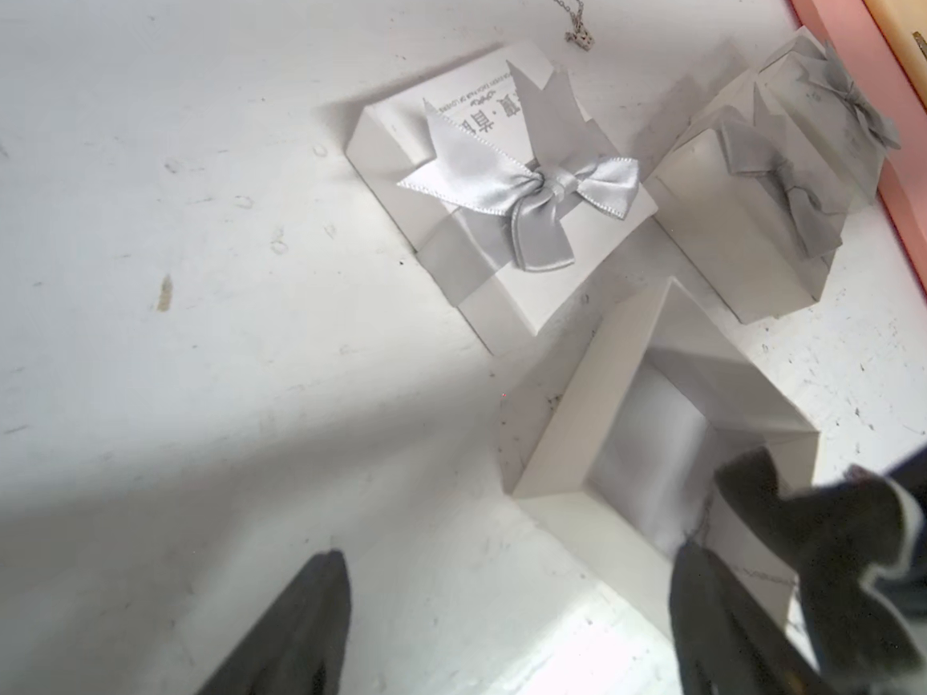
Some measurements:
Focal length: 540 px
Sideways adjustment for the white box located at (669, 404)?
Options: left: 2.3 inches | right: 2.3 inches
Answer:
right: 2.3 inches
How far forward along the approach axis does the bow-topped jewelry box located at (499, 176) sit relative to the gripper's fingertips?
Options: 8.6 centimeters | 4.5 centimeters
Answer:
8.6 centimeters
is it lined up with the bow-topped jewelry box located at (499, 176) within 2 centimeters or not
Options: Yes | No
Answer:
No
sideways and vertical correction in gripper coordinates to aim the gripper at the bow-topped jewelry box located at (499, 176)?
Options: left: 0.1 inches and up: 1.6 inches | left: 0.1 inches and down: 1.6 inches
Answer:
left: 0.1 inches and up: 1.6 inches
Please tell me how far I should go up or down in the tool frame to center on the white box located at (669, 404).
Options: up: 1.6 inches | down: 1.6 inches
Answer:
down: 1.6 inches
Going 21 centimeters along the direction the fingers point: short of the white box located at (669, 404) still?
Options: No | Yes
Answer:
No
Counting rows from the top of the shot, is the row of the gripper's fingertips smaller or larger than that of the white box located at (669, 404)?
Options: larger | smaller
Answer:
larger
